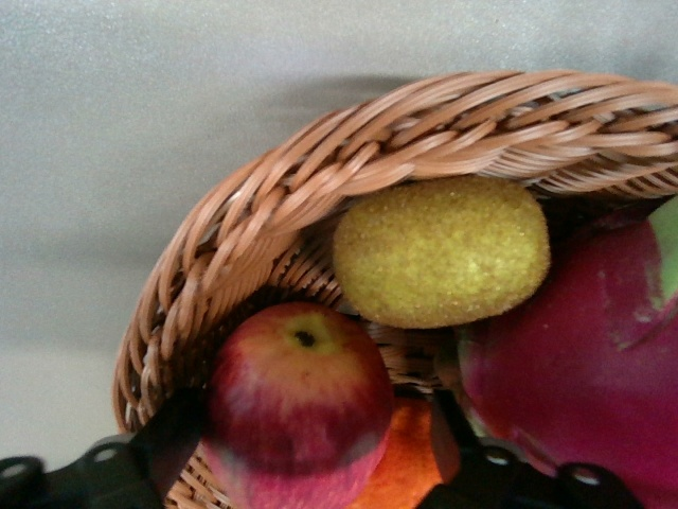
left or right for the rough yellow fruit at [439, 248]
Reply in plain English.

To center on the rough yellow fruit at [439, 248], the arm must translate right.

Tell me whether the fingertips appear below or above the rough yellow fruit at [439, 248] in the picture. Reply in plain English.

In the picture, the fingertips are below the rough yellow fruit at [439, 248].

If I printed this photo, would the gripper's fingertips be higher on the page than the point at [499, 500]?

Yes.

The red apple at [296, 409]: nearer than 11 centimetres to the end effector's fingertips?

Yes.

